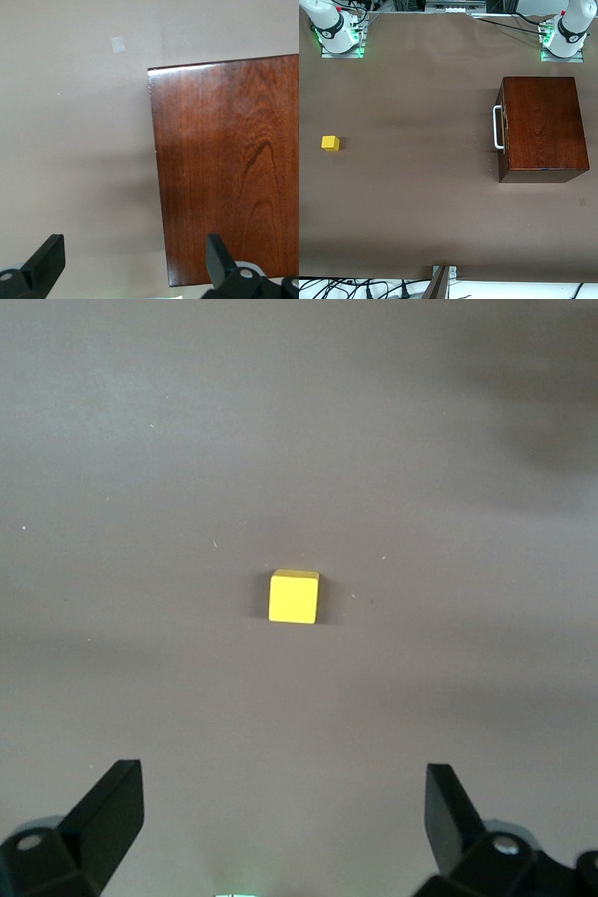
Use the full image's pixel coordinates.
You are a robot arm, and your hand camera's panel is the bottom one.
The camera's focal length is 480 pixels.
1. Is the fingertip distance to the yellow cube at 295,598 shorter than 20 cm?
No.
